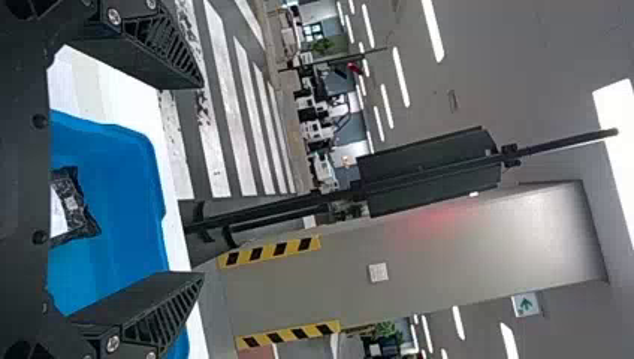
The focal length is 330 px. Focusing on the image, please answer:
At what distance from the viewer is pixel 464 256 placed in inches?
91.61

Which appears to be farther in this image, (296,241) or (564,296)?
(564,296)

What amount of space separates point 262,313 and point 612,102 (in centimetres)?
263.7

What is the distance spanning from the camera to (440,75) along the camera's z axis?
15.420 ft

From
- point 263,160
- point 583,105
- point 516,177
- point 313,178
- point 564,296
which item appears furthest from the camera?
point 313,178

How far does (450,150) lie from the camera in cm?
170.2

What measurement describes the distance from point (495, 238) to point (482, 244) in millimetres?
104

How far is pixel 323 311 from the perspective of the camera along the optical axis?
2.39 metres

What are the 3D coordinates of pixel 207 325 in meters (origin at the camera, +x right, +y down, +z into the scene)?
(-0.747, 0.959, 2.098)

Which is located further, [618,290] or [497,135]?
[497,135]

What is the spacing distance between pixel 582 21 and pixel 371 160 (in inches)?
63.46

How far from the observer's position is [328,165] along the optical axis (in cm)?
841.5

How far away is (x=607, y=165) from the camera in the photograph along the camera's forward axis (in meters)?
2.03

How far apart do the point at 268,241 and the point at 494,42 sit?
2779 mm

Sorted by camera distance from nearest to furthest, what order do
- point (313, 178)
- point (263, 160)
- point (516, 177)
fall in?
point (516, 177), point (263, 160), point (313, 178)

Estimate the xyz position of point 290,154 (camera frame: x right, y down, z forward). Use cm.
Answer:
(-71.0, -52.6, 738.7)

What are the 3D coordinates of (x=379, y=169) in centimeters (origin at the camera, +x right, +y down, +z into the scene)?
(30.0, -4.3, 171.4)

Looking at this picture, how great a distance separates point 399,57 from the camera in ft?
22.31

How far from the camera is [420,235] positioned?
2.36 metres

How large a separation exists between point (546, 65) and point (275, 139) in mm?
4322

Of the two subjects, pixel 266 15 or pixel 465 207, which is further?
pixel 266 15

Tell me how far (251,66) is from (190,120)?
9.863 ft

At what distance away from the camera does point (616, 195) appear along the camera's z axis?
2008mm
